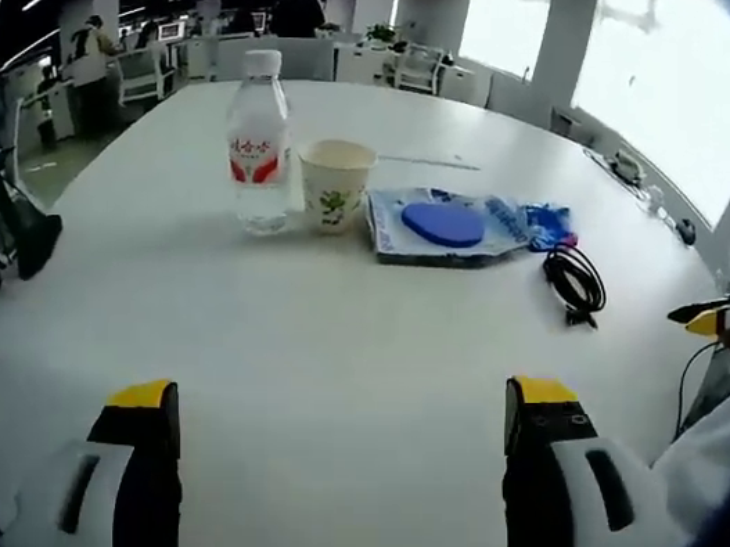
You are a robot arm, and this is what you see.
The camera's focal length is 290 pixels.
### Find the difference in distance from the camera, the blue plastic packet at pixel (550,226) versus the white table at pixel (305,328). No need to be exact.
That's about 17 centimetres.

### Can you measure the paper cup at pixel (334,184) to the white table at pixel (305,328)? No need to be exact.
I get 13 centimetres.

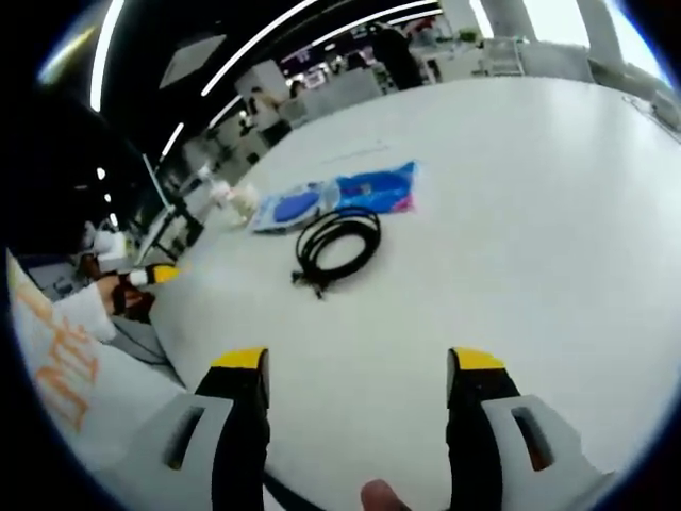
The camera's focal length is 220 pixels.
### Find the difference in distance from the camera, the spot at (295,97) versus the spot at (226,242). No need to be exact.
That's about 209 centimetres.

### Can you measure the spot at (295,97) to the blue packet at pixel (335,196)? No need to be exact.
I get 313 centimetres.

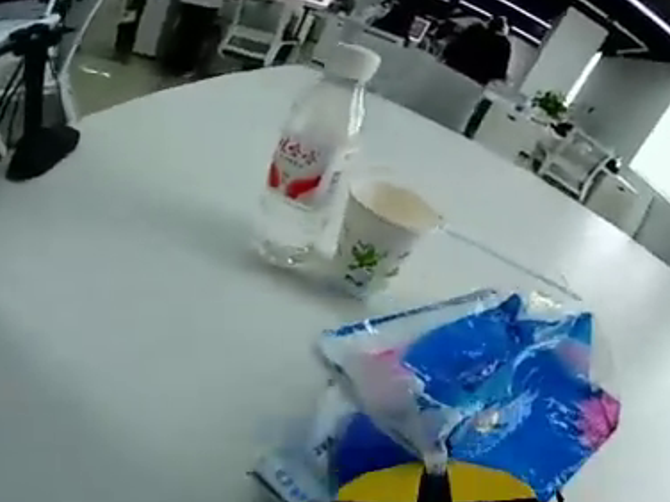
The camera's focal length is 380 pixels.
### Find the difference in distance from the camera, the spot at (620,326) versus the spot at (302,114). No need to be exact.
That's about 18 centimetres.

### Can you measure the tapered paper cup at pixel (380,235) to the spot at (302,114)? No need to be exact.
I get 10 centimetres.

